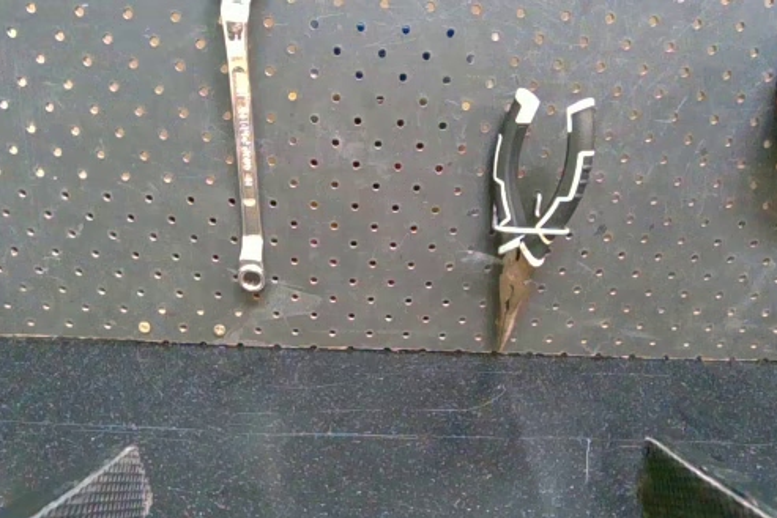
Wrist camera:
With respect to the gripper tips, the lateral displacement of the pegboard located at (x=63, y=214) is 22 cm left.
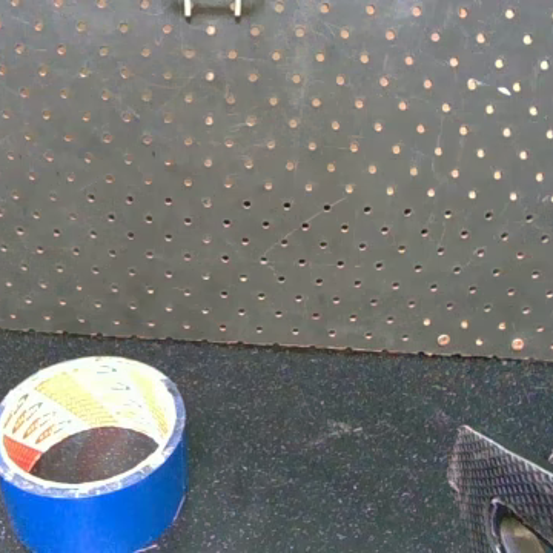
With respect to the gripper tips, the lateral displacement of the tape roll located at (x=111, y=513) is 5 cm left.
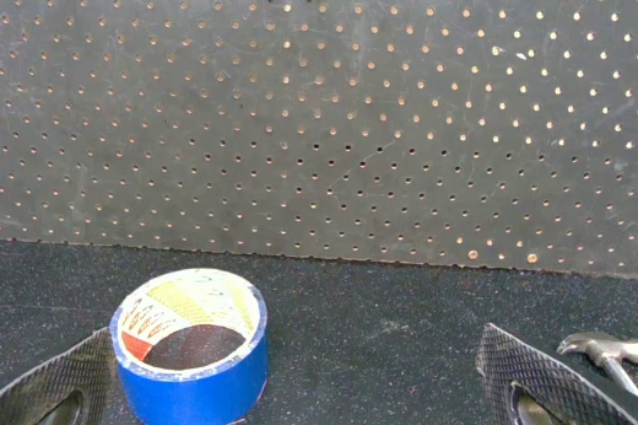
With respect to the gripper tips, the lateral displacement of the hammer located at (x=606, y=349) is 21 cm right.
